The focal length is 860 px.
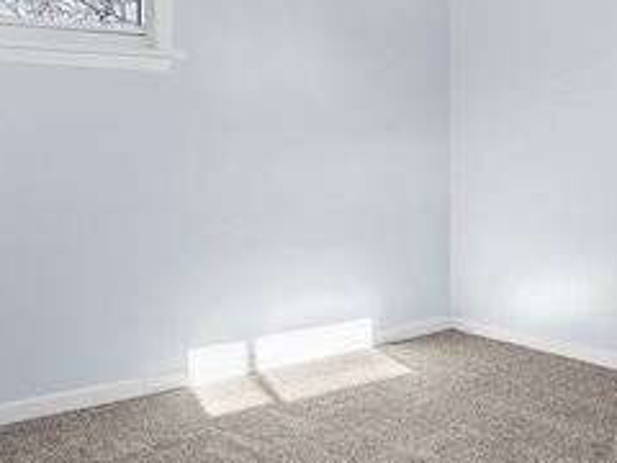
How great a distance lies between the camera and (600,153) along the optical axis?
4.16 metres

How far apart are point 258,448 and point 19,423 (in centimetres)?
104

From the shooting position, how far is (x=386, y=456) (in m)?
3.18

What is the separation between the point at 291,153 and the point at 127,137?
2.85ft

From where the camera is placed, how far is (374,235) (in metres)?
4.76

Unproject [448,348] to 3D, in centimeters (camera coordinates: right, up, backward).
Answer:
(77, -63, -467)

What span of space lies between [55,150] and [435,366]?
2.04m

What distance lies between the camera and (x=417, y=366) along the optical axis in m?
4.34

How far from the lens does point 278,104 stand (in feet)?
14.3

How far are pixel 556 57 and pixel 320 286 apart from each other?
5.66ft

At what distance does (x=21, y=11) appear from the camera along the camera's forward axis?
3745mm

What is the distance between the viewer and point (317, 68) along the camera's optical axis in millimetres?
4490

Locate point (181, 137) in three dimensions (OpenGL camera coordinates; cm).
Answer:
(-57, 44, -408)

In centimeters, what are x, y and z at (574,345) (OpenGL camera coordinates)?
(138, -59, -437)

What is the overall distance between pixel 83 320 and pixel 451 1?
2701 mm

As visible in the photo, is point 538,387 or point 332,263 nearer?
point 538,387

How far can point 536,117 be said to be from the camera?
14.7 ft

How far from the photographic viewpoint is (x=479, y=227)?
4888mm

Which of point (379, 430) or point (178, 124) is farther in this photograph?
point (178, 124)

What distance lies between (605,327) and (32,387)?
8.66 feet
